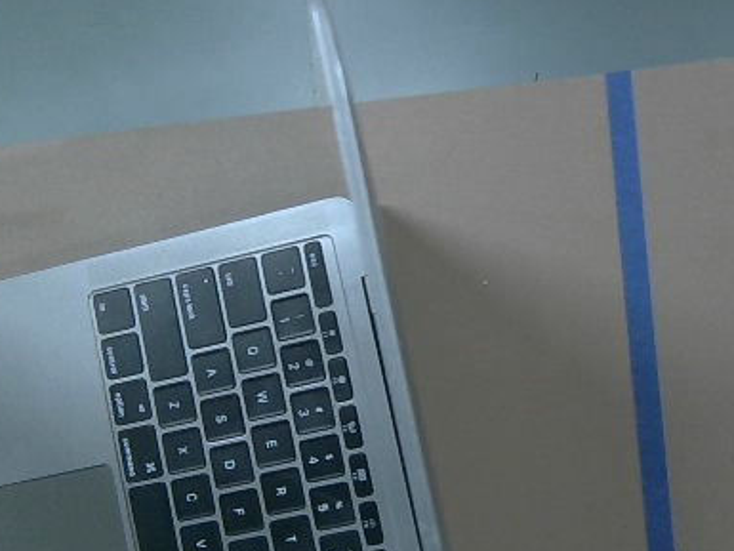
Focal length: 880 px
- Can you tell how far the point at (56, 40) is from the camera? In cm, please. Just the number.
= 128.2
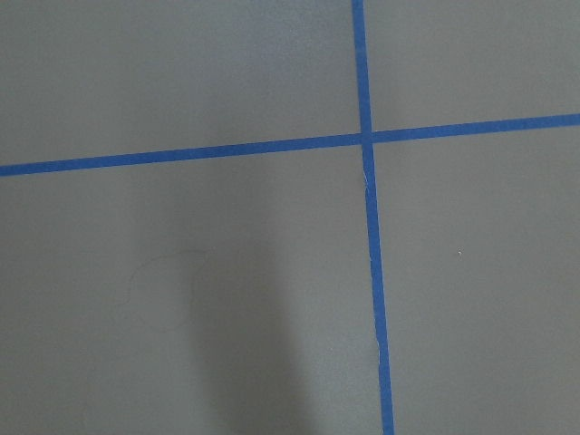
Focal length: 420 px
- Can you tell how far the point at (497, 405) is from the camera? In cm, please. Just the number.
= 37.5
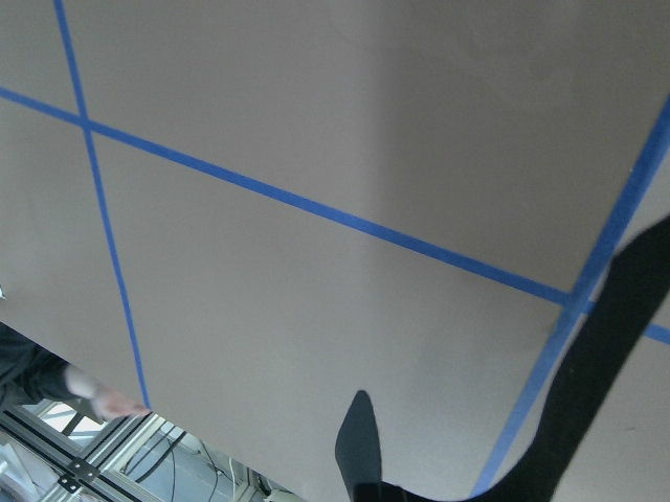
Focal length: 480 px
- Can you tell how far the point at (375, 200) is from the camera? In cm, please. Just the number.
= 32.1
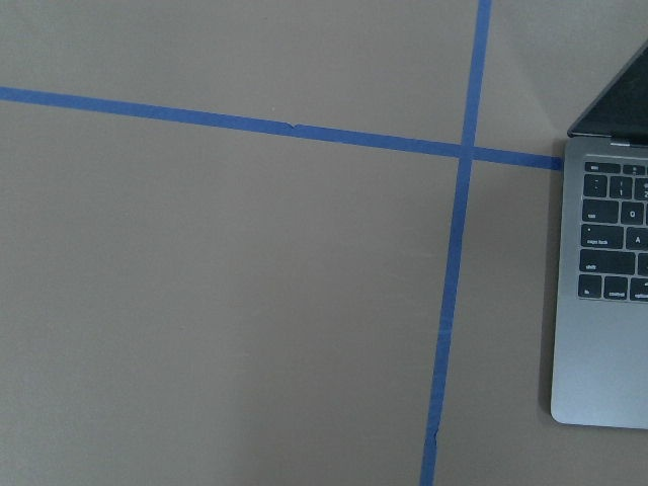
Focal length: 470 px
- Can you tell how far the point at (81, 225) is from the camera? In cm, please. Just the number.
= 35.7
